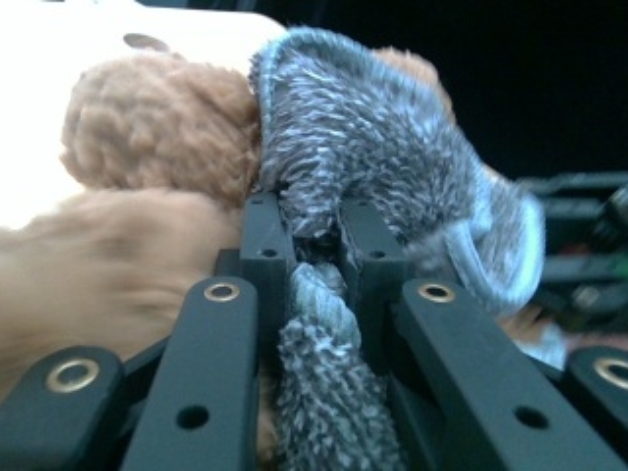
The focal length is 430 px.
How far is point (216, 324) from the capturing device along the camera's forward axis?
0.218ft

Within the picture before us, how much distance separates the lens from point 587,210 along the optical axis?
196mm

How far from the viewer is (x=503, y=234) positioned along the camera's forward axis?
0.119 m

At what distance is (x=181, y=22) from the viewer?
1.516 ft

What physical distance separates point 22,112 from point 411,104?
249mm

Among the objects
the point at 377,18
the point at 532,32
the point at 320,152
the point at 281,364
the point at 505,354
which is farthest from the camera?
the point at 377,18

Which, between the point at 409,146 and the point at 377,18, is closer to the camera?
the point at 409,146

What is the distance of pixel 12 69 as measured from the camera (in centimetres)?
27.8

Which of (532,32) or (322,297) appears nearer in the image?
(322,297)

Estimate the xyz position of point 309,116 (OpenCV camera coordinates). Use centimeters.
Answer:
(-0.2, -3.1, 11.1)

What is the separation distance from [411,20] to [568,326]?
120.2 centimetres

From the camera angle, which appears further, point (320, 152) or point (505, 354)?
point (320, 152)

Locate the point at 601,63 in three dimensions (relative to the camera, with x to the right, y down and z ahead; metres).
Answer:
(0.582, -0.350, 0.913)

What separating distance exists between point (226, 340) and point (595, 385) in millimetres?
52

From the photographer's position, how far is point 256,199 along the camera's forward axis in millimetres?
106

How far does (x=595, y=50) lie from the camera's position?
91.6cm

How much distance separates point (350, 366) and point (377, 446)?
0.046ft

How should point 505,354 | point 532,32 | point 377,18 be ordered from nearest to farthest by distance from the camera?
1. point 505,354
2. point 532,32
3. point 377,18

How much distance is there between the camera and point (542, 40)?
3.206ft

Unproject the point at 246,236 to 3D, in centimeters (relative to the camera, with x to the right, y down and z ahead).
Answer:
(-1.4, 0.0, 8.9)

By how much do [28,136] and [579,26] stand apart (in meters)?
1.064

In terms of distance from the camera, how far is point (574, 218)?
0.196 m

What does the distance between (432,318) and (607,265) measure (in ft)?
0.468
